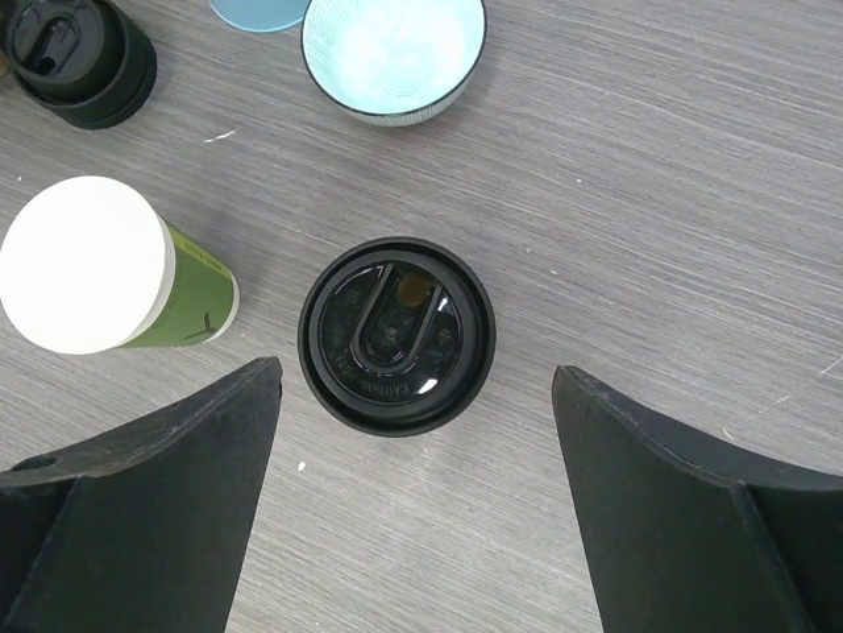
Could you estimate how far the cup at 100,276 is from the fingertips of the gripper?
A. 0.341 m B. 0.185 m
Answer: B
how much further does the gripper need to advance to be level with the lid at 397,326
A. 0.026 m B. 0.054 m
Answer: B
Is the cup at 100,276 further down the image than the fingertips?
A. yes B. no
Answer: B
